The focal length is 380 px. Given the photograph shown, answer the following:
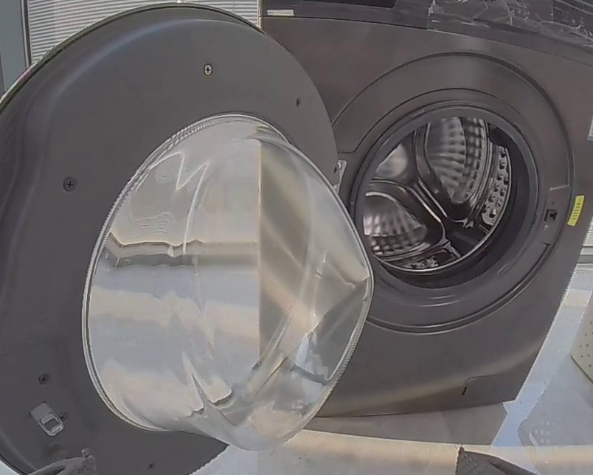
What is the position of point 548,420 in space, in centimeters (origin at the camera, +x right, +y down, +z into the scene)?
(58.8, 40.8, 74.0)

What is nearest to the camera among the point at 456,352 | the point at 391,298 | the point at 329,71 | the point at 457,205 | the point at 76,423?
the point at 76,423

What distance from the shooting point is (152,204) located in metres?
0.242

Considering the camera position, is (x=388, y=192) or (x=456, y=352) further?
(x=388, y=192)

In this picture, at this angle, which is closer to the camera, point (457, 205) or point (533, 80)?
point (533, 80)

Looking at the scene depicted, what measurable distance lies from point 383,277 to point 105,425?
1.542 feet

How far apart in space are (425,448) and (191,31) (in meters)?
0.786

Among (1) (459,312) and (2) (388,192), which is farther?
(2) (388,192)

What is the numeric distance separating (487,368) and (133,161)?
0.763m

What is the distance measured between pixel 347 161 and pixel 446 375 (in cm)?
47.7

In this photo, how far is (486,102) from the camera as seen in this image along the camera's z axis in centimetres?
50.7

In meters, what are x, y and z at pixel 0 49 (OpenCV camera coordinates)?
(-0.864, -0.581, 0.895)

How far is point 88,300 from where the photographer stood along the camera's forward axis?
0.723 ft

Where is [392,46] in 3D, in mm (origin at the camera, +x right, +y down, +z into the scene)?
(124, -244, 464)

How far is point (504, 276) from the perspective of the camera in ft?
2.070

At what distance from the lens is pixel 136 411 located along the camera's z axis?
255 mm

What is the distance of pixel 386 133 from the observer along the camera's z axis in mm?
517

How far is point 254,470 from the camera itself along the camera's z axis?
62.6 centimetres

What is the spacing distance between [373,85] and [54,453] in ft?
1.714

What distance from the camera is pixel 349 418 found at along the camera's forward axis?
753mm

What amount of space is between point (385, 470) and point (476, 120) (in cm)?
64.5

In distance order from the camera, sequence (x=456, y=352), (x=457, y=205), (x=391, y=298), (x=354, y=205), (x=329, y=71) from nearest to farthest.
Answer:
(x=329, y=71) < (x=354, y=205) < (x=391, y=298) < (x=456, y=352) < (x=457, y=205)

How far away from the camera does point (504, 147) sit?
0.574 m
